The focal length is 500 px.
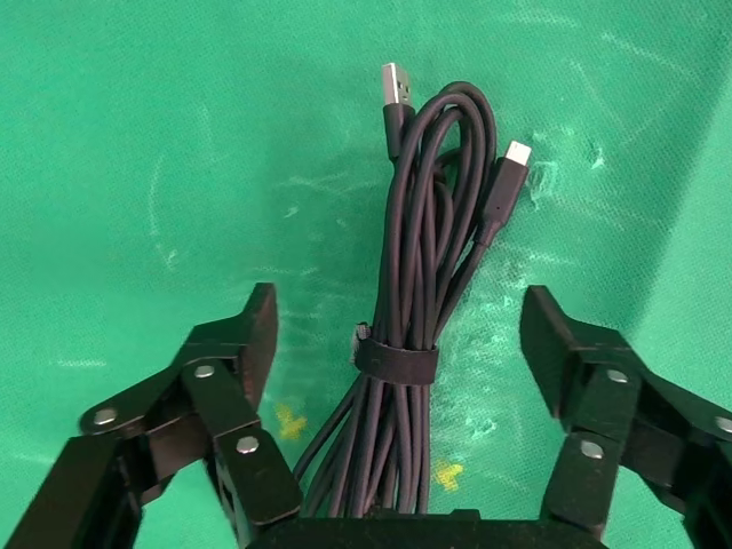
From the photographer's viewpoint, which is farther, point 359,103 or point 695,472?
point 359,103

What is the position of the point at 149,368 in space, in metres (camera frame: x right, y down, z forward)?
(-0.082, 0.036, 0.189)

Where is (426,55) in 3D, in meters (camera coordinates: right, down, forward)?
(0.020, -0.073, 0.166)

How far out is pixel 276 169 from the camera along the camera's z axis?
0.574ft

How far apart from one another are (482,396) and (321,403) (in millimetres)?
59

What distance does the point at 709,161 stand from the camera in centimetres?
16.4

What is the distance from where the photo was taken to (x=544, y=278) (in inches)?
6.83

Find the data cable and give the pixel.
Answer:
[423, 297]

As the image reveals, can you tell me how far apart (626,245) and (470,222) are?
6.0 centimetres

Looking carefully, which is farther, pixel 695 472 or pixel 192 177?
pixel 192 177

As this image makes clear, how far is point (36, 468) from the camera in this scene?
7.79 inches

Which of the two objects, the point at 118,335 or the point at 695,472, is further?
the point at 118,335

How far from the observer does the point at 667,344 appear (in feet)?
0.570

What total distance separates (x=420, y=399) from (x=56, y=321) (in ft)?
0.458

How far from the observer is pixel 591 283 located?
173 mm

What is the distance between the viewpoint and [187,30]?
0.559 feet

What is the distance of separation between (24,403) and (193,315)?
0.079 meters

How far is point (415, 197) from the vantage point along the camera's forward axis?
14.6 centimetres
